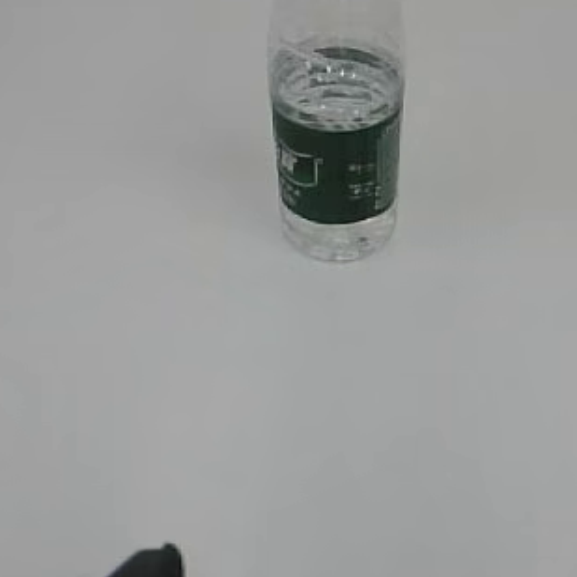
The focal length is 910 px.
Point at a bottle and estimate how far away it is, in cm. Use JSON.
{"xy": [337, 131], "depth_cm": 39.8}
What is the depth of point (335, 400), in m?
0.407
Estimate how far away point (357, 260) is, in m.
0.460
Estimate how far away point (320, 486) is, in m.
0.379
